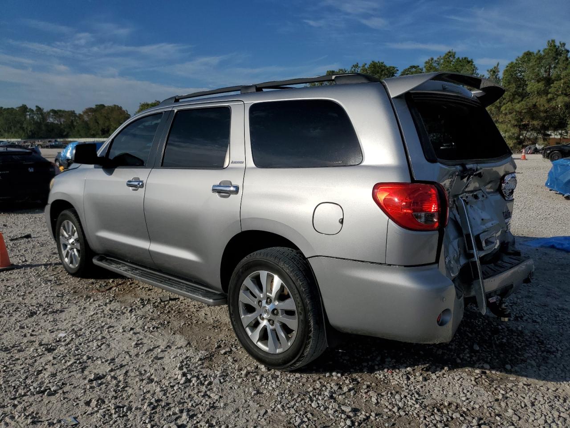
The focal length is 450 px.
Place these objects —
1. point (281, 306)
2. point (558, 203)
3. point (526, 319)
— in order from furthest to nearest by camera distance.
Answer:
point (558, 203), point (526, 319), point (281, 306)

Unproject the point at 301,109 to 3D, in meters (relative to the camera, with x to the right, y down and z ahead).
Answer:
(0.11, -0.73, 3.11)

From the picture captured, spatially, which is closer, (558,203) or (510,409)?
(510,409)

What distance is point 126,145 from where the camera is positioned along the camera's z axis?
4492mm

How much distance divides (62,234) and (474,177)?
4.56 meters

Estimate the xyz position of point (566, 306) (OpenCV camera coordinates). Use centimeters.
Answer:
(267, 87, 425)

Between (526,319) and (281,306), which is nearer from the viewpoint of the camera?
(281,306)

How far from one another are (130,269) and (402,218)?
2.78m

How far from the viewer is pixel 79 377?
308 cm

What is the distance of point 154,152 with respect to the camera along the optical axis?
13.3ft

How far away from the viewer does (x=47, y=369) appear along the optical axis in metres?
3.19

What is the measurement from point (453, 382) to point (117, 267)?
314 cm

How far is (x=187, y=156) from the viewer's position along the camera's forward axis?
149 inches

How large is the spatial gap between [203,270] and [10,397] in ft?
4.90

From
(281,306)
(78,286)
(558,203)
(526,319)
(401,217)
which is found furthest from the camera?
(558,203)

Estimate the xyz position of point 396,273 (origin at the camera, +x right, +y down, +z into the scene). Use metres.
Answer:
(0.63, 0.34, 2.53)

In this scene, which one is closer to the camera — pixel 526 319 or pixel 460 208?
pixel 460 208

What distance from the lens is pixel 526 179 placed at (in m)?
16.8

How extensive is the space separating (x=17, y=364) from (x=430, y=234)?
3044 millimetres

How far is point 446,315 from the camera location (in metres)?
2.61

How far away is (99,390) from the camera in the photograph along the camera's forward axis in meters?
2.93

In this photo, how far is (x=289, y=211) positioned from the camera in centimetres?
289

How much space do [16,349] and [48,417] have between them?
3.67 ft
